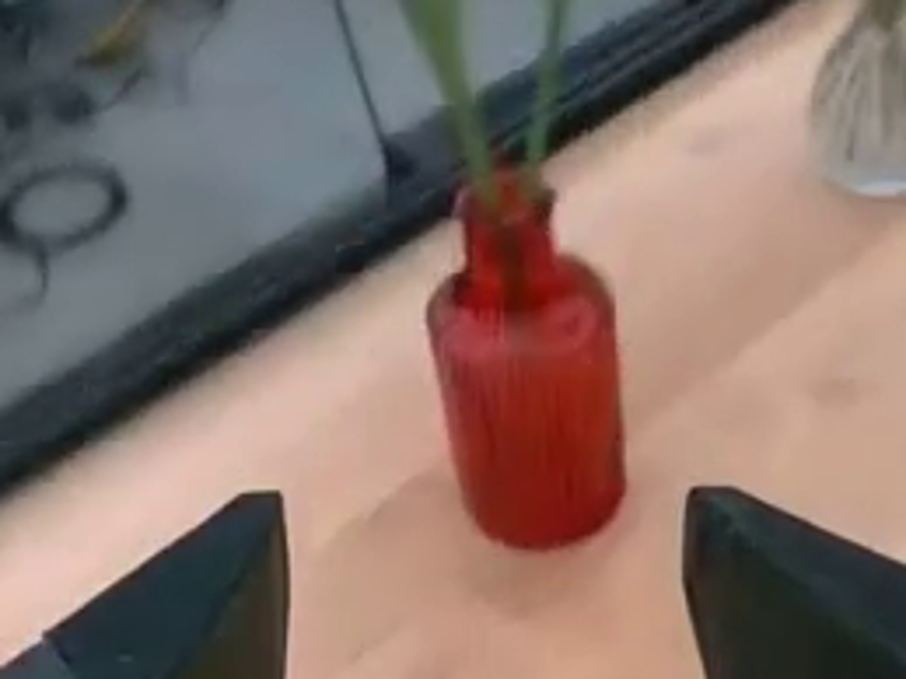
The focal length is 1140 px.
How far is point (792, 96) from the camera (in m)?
0.569
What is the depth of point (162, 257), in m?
2.078
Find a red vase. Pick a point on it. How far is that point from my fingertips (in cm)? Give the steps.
Where the fingertips would meet: pixel (478, 553), depth ~ 11.0 cm
Red vase: pixel (522, 379), depth ~ 33.9 cm
Ahead = object depth - fingertip depth = 33.9 - 11.0 = 22.9 cm
Right of the fingertips ~ 3.4 cm
Down from the fingertips ~ -1.2 cm
Distance = sqrt(ahead**2 + right**2 + down**2) = sqrt(22.9**2 + 3.4**2 + (-1.2)**2) = 23.2 cm
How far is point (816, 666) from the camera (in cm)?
7.9
